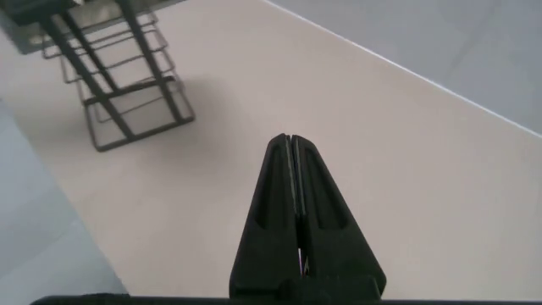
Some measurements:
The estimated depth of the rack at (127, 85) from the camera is 52 cm.
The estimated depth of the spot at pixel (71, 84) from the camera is 51 cm.
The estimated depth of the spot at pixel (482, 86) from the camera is 48 cm.
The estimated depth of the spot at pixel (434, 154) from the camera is 48 cm.
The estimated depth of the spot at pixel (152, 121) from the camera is 47 cm.
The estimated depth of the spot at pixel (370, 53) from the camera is 61 cm.
